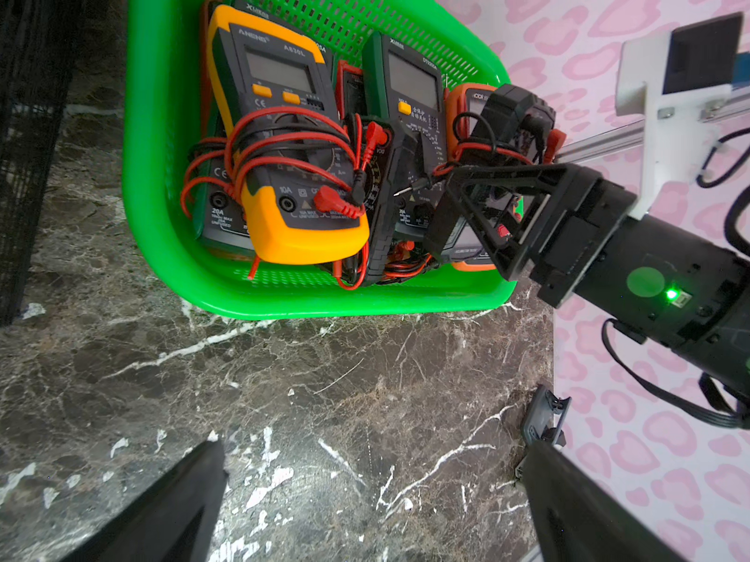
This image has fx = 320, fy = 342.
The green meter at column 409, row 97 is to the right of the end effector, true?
yes
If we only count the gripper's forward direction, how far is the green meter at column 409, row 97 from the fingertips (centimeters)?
The green meter at column 409, row 97 lies ahead of the gripper tips, along the gripper axis, by 26.3 centimeters.
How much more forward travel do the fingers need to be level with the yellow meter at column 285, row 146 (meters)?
In the gripper's forward direction, the gap from the tips to the yellow meter at column 285, row 146 measures 0.107 meters.
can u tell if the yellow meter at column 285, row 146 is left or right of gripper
Relative to the end effector, the yellow meter at column 285, row 146 falls on the left.
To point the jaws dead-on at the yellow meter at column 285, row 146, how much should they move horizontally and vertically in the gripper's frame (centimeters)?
The in-plane displacement from the gripper axis to the yellow meter at column 285, row 146 amounts to 4.5 centimeters to the left and 7.3 centimeters up.
